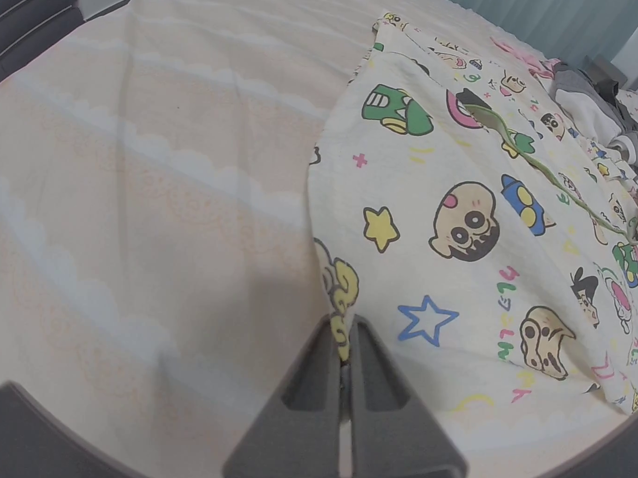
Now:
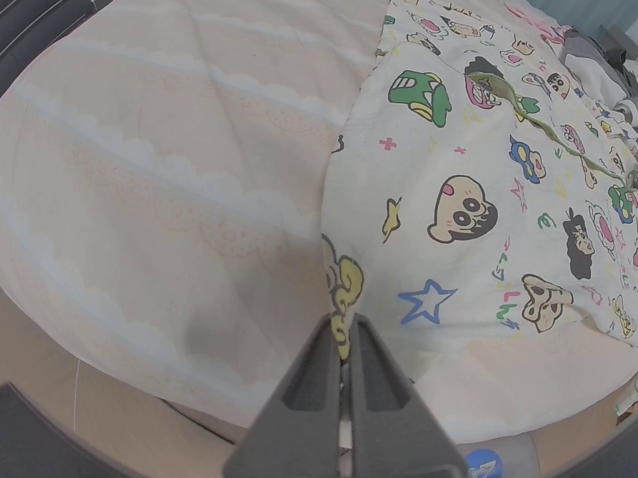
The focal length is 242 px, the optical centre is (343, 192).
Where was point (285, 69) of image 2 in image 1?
[208, 129]
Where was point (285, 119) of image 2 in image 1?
[189, 206]
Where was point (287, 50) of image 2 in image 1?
[219, 101]
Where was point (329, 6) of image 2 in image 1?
[289, 42]
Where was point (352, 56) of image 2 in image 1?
[301, 106]
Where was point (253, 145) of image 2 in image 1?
[141, 246]
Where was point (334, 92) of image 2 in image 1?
[263, 161]
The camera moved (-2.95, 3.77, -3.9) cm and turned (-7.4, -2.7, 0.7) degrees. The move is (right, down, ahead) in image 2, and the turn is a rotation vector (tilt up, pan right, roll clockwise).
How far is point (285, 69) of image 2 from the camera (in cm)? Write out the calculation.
In image 1: (208, 129)
Lens distortion: too large to triangulate
Estimated depth ~ 16.1 cm
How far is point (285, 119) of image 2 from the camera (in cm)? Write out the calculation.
In image 1: (189, 206)
Lens distortion: too large to triangulate
Estimated depth ~ 13.9 cm
